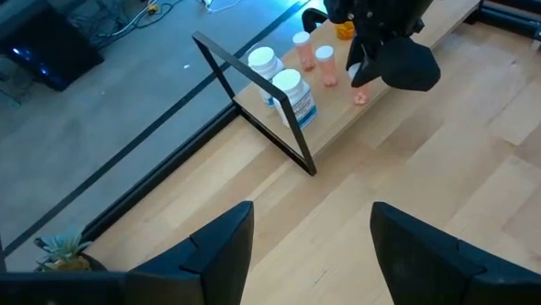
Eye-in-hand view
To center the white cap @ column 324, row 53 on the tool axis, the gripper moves 0.045 metres right and 0.065 metres up.
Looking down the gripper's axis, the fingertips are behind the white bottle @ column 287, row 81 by 0.312 metres.
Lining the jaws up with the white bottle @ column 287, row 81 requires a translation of 0.008 metres left and 0.030 metres up.
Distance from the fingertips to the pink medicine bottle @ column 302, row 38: 0.416 metres.
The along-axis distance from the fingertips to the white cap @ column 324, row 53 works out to 0.365 metres.
